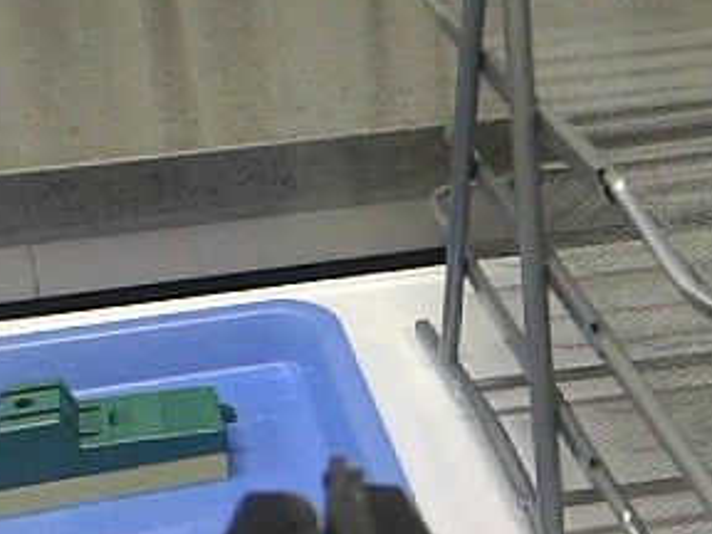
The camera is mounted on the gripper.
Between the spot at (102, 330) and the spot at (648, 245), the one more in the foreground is the spot at (648, 245).
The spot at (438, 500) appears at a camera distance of 56.4cm.
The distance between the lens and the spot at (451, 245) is 60.7cm.
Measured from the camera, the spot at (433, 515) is 55.4cm away.
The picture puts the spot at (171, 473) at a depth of 56.7cm.
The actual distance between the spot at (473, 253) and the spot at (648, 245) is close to 27.4cm.
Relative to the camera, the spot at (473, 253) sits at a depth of 65.2cm.
